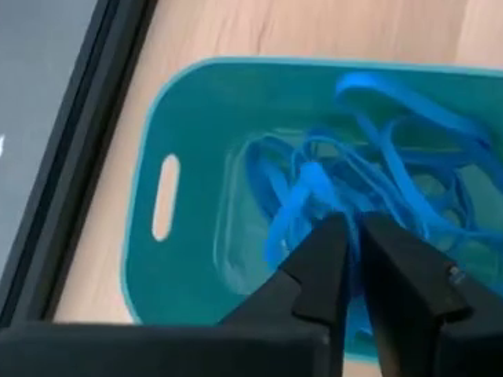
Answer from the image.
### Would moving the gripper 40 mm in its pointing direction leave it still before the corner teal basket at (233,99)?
yep

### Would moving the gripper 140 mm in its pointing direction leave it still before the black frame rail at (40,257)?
nope

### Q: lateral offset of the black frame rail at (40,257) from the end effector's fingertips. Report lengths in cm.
It comes to 14.0 cm to the left.

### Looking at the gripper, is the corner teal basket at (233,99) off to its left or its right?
Confirmed: left.

